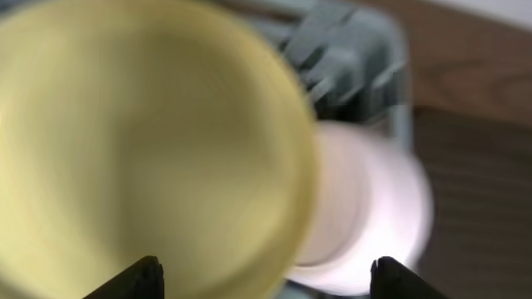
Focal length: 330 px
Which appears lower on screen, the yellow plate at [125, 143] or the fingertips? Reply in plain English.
The fingertips are lower in the camera image.

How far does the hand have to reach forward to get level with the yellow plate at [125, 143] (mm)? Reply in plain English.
Projected onto the approach axis, the distance from the fingertips to the yellow plate comes to 87 mm.

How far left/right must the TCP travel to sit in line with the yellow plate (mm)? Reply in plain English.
Measured sideways from the fingers, the position of the yellow plate is 72 mm left.

